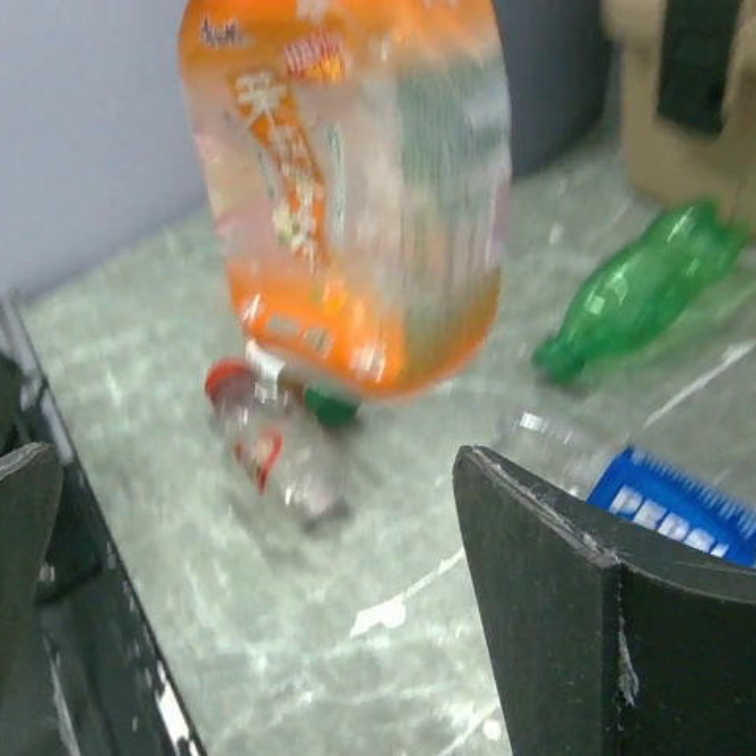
Does the red-white labelled bottle located at 287,455 measure less than 7 cm from side to side?
1. Yes 2. No
Answer: 1.
How far does the camera sit from the translucent green plastic bottle located at 640,290?
1. 44.3 cm 2. 62.3 cm 3. 31.5 cm 4. 22.3 cm
Answer: 1.
To pick up the translucent green plastic bottle located at 640,290, how wide is it across?
1. 3.6 cm 2. 5.9 cm
Answer: 2.
The translucent green plastic bottle located at 640,290, length end to end?
1. 15.4 cm 2. 72.5 cm 3. 33.4 cm
Answer: 1.
